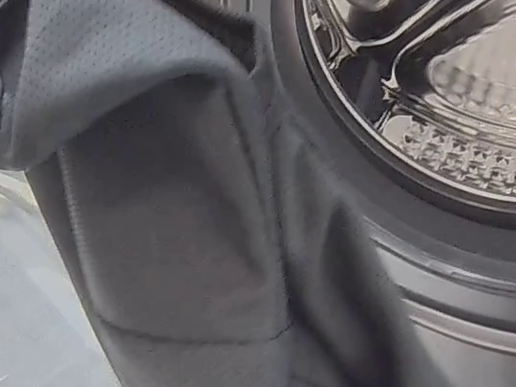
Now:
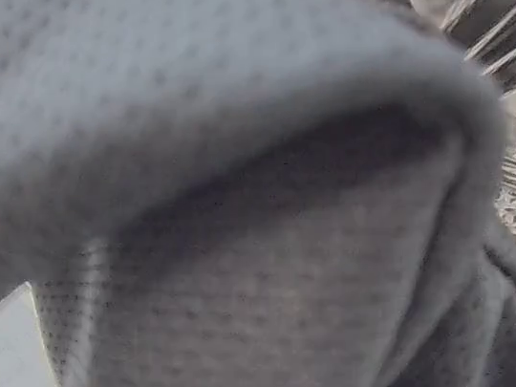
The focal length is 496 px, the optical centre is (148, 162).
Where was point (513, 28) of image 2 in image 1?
out of view
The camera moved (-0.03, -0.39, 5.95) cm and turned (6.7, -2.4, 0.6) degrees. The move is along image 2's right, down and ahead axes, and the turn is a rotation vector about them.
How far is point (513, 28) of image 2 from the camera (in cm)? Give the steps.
Match in image 1: out of view, so can't triangulate
Depth ≈ 40.1 cm
